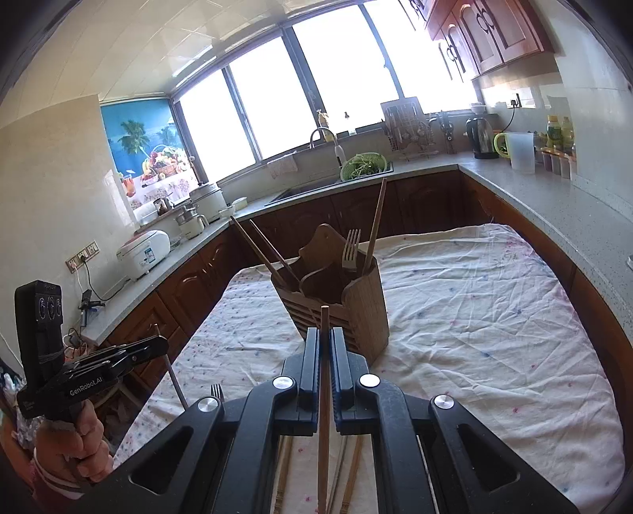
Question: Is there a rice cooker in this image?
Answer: Yes

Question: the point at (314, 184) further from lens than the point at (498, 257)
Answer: Yes

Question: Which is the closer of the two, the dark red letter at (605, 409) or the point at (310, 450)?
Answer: Can't see any dark red letter

